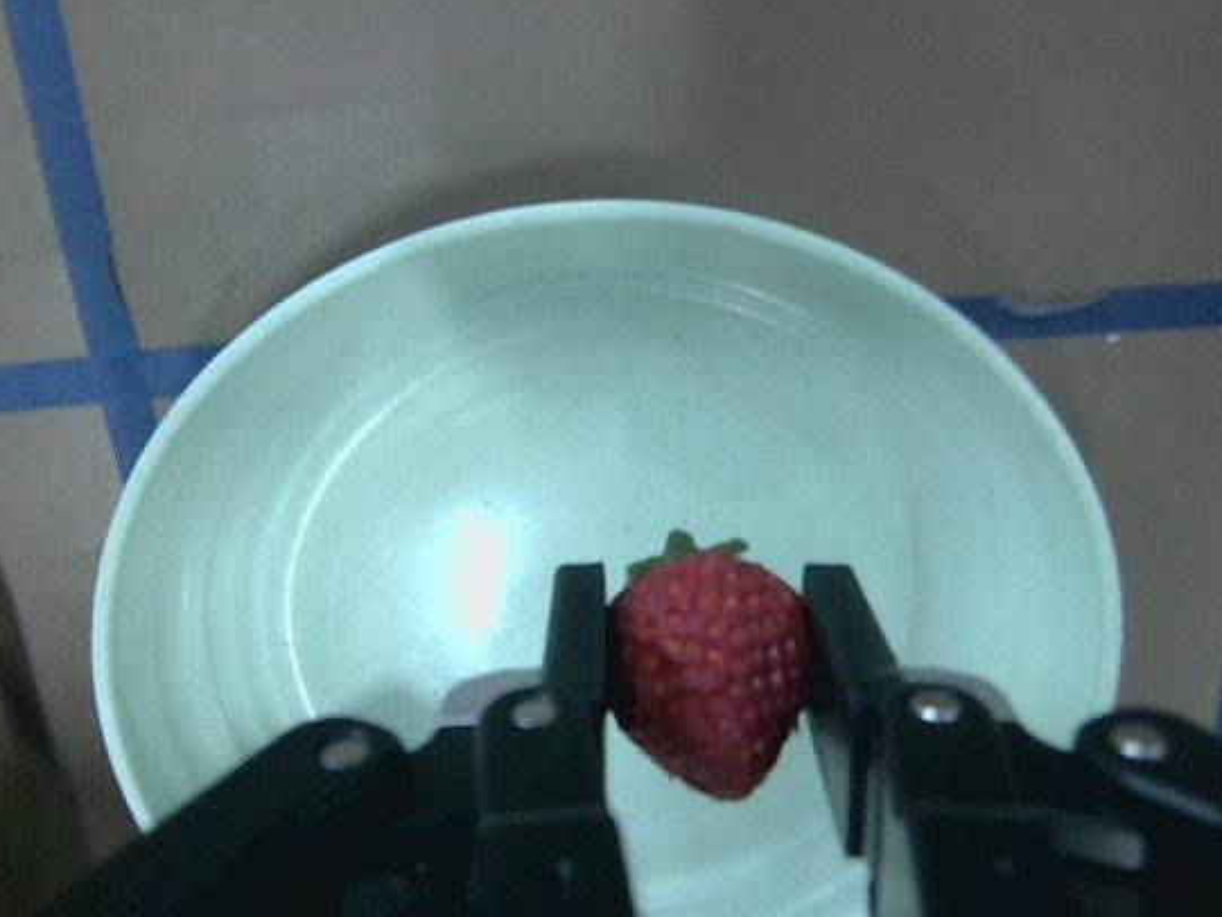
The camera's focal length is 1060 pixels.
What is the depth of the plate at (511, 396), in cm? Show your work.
True span ≈ 17.4 cm
Opposite edges: (109, 537), (1071, 449)
Span in pixels = √((1071 − 109)² + (537 − 449)²) = 966 px
Depth = focal length × true span / span in pixels = 1060 × 17.4 / 966 = 19.1 cm
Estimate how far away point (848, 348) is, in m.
0.195
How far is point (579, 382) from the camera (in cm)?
20.2
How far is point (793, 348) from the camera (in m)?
0.198
